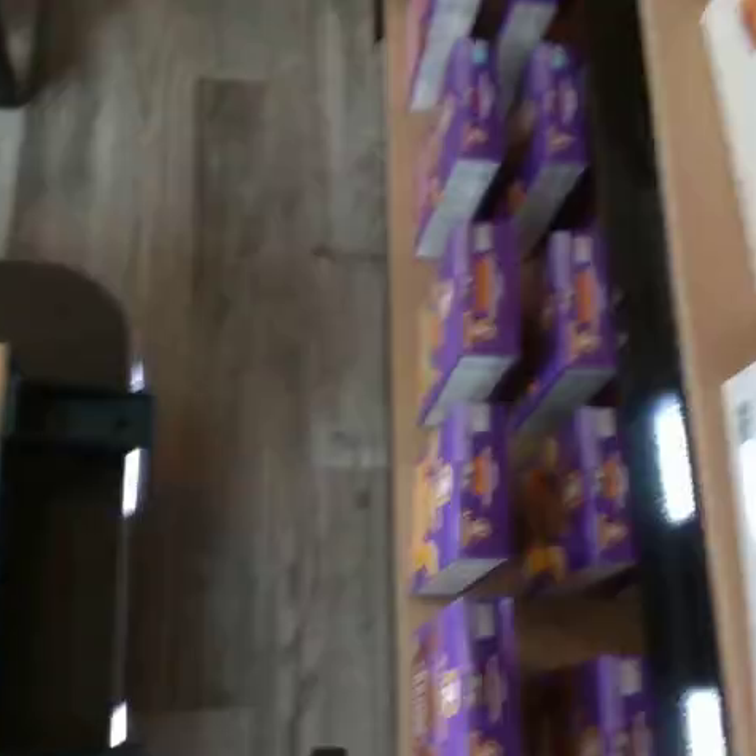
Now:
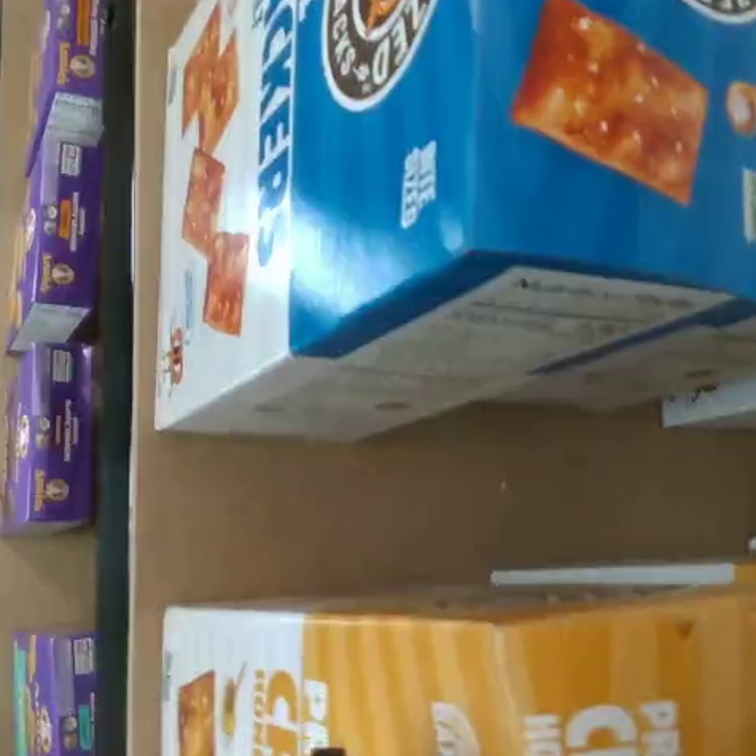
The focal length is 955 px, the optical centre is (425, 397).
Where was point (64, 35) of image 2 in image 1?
[465, 305]
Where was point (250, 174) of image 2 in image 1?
out of view
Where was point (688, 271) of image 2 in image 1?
out of view
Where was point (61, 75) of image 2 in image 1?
[465, 342]
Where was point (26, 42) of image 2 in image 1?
[410, 305]
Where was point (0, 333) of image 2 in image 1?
[406, 575]
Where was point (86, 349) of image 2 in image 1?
[508, 600]
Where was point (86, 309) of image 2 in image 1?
[504, 560]
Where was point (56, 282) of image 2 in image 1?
[477, 536]
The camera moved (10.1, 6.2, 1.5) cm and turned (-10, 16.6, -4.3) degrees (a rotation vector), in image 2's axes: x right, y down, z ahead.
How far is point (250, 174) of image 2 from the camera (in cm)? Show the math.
Match in image 1: out of view, so can't triangulate
Depth by eye ≈ 24.7 cm
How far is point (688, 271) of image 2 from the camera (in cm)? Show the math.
Match in image 1: out of view, so can't triangulate
Depth by eye ≈ 15.9 cm
